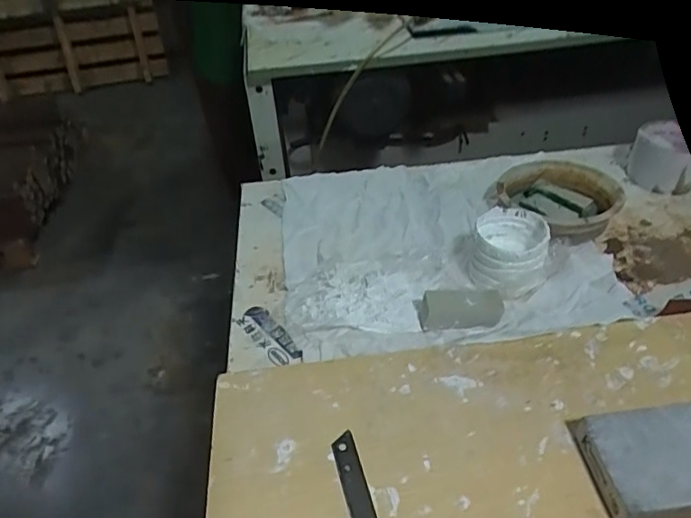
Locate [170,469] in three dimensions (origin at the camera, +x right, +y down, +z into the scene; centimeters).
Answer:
(-46.2, 55.8, 142.7)

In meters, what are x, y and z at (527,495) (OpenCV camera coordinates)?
(0.122, 0.158, 0.360)

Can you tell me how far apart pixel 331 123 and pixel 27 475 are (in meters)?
1.26

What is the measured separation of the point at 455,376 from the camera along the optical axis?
43.6cm

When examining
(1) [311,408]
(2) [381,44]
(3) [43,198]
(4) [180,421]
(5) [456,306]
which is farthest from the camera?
(3) [43,198]

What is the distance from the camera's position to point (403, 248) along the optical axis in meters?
0.57

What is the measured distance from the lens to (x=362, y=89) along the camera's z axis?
981 mm

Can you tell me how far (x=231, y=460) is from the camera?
1.284 feet

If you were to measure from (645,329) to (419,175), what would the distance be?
32.3 cm

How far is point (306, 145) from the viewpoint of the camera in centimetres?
145.3

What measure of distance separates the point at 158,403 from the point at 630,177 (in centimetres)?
139.4

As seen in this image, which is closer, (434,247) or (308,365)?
(308,365)

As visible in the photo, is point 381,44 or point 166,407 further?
point 166,407

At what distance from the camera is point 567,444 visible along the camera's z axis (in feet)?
1.27

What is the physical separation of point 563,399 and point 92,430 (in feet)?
4.85

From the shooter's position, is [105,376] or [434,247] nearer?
[434,247]

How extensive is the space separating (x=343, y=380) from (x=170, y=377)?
134.0 centimetres

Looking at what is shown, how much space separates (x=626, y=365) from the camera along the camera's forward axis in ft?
1.43

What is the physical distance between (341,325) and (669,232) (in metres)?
0.38

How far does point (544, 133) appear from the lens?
164.2 centimetres

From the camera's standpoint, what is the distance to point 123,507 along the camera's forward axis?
1.38 meters

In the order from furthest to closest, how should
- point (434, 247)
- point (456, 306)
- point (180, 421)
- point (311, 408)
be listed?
point (180, 421)
point (434, 247)
point (456, 306)
point (311, 408)

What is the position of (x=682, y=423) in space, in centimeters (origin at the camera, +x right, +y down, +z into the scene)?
(22.9, 11.2, 36.6)
